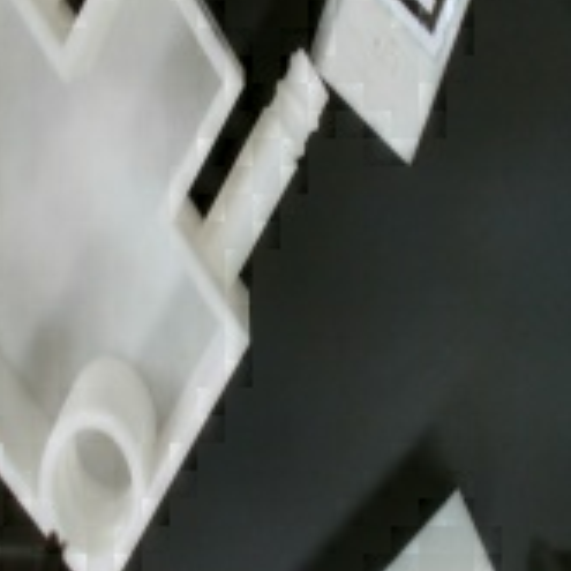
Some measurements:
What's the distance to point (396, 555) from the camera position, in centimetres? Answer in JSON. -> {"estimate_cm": 21.3}
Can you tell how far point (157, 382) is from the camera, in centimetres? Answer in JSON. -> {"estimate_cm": 19.3}
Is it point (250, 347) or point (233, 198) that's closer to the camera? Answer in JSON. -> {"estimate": "point (233, 198)"}
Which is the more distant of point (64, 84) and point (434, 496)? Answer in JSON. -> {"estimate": "point (434, 496)"}
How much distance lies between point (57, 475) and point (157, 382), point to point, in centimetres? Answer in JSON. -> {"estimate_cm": 3.7}
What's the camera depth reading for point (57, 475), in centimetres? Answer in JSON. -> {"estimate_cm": 17.5}
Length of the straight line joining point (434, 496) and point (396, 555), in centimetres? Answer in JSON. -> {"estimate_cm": 1.9}
